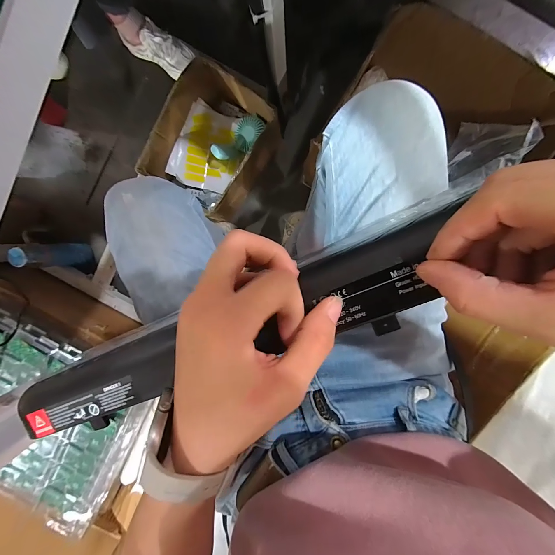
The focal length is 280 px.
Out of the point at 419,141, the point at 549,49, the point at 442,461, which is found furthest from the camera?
the point at 549,49

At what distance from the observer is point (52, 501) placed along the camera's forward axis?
715mm

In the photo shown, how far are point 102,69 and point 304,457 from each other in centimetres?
123.4

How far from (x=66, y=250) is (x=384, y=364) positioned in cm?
98.4

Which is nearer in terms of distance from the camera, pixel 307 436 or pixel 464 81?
pixel 307 436

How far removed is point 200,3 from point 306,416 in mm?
1141

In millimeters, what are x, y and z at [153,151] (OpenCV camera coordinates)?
(-326, -330, 737)

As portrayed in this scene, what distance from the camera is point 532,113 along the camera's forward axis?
0.52 m

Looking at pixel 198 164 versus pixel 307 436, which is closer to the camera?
pixel 307 436

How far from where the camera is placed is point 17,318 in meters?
0.67

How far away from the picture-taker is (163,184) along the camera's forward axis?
1.288 feet

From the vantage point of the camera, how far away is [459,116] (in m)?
0.60

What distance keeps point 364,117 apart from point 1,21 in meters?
0.29

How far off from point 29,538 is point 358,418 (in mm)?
1308

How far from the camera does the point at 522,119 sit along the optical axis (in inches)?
21.07

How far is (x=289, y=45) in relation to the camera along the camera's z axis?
2.908 ft

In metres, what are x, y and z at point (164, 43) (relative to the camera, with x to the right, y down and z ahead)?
(-0.281, -0.585, 0.701)

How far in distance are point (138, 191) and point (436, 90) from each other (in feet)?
2.05

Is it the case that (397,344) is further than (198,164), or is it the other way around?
(198,164)

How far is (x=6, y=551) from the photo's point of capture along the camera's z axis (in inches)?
34.53

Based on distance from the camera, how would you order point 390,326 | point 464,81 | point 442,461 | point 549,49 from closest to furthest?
point 390,326 → point 442,461 → point 464,81 → point 549,49

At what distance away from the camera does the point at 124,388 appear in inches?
8.51

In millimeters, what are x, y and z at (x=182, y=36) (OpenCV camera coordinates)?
(-302, -768, 895)
